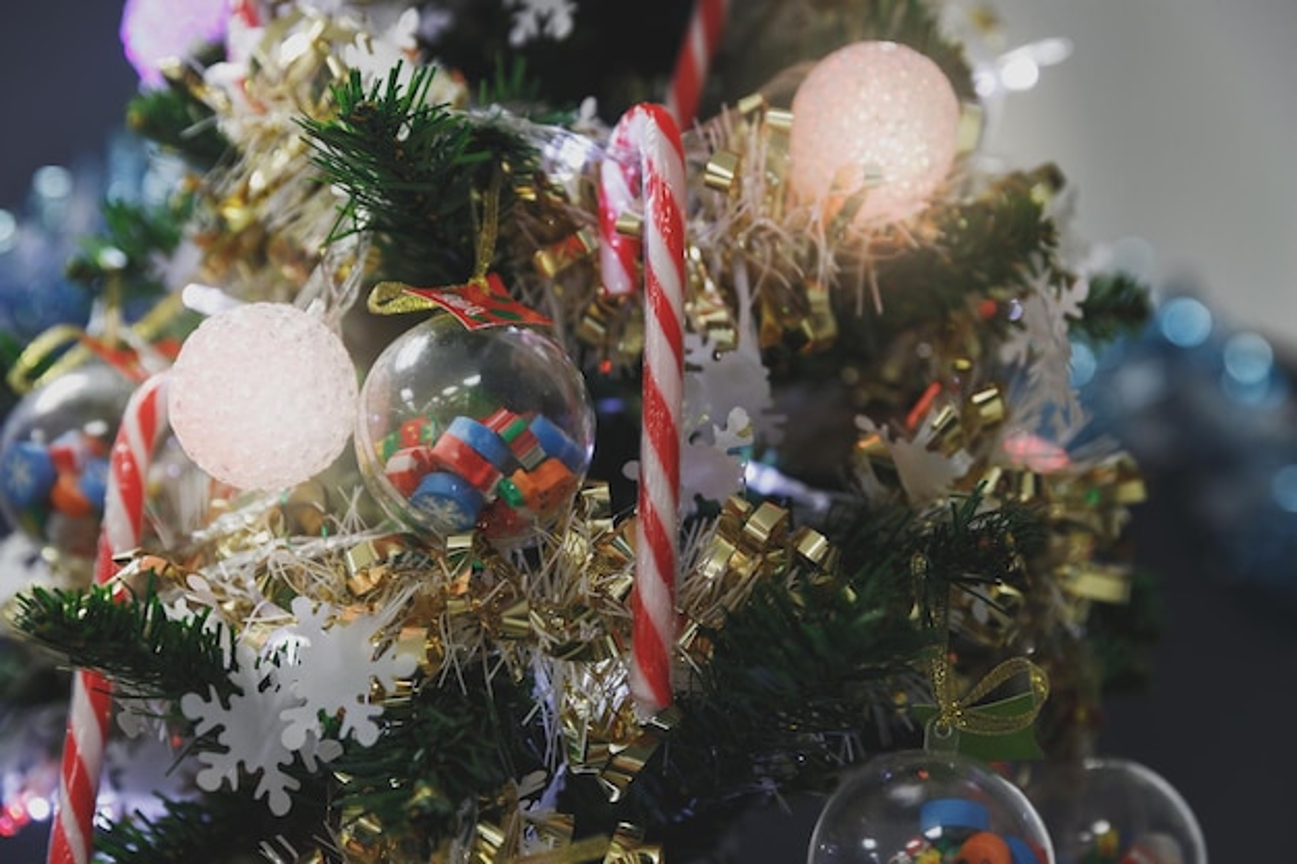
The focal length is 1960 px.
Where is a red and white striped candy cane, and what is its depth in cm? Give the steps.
Pixel: (659, 378)
Edges: (651, 104), (659, 709)
Size in the image = sqrt((659 - 651)^2 + (709 - 104)^2) = 605 px
Physical size ≈ 15.4 cm
Distance = focal length * physical size / size in the image = 1960 * 15.4 / 605 = 49.9 cm
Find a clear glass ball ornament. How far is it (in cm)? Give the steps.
Pixel: (475, 429)
Edges: (359, 421), (593, 440)
Size in the image = sqrt((593 - 359)^2 + (440 - 421)^2) = 235 px
Physical size ≈ 5.9 cm
Distance = focal length * physical size / size in the image = 1960 * 5.9 / 235 = 49.2 cm
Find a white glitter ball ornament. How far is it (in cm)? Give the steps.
Pixel: (262, 396)
Edges: (170, 415), (355, 378)
Size in the image = sqrt((355 - 170)^2 + (415 - 378)^2) = 189 px
Physical size ≈ 4.9 cm
Distance = focal length * physical size / size in the image = 1960 * 4.9 / 189 = 50.8 cm
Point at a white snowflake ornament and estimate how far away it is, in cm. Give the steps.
Pixel: (249, 734)
Edges: (239, 645), (276, 815)
Size in the image = sqrt((276 - 239)^2 + (815 - 645)^2) = 174 px
Physical size ≈ 4.5 cm
Distance = focal length * physical size / size in the image = 1960 * 4.5 / 174 = 50.7 cm
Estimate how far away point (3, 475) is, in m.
0.61
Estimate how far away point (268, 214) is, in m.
0.58
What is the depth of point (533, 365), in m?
0.50
